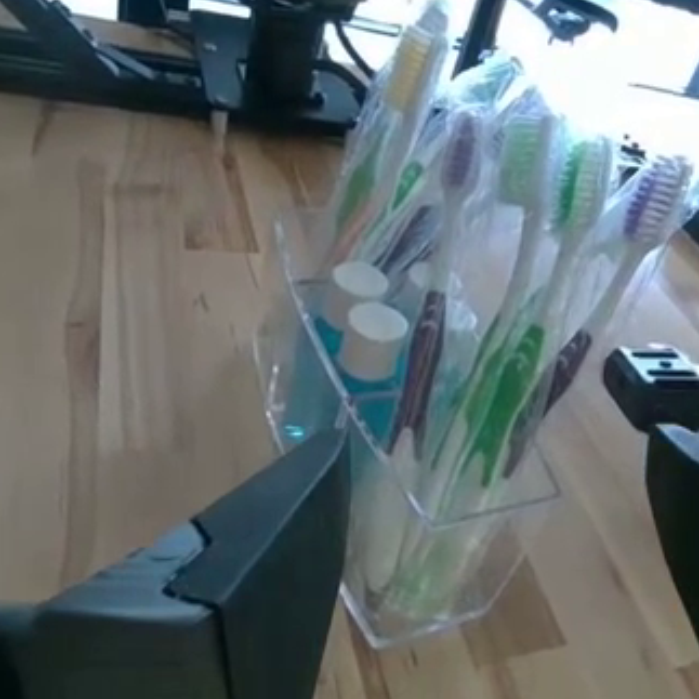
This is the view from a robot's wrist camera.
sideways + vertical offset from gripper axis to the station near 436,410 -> 0.014m to the left, 0.056m down
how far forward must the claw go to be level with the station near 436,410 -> around 0.124m
